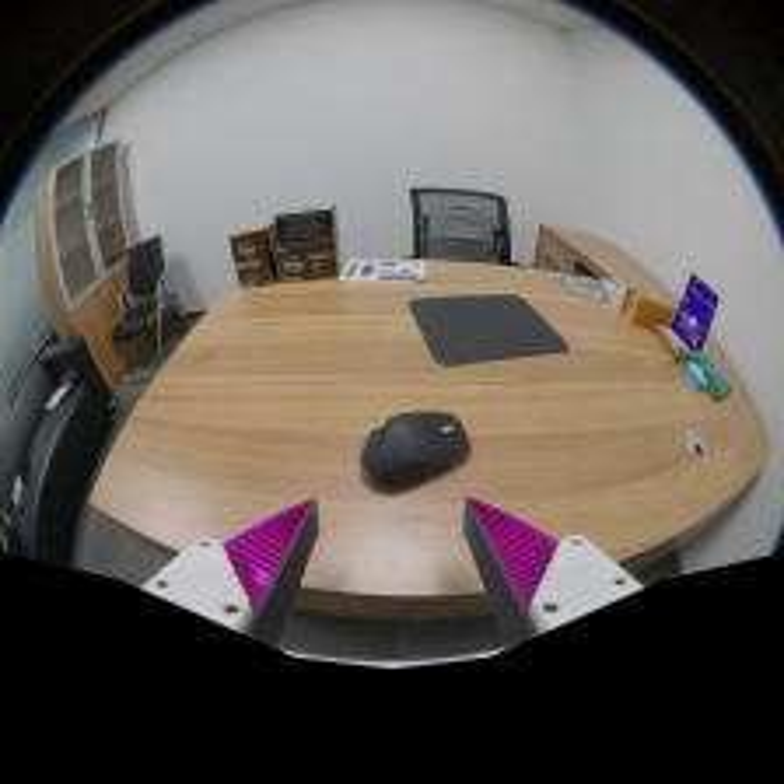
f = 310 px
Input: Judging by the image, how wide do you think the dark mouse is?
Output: roughly 70 millimetres
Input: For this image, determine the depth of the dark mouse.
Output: roughly 287 millimetres
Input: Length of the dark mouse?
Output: roughly 114 millimetres
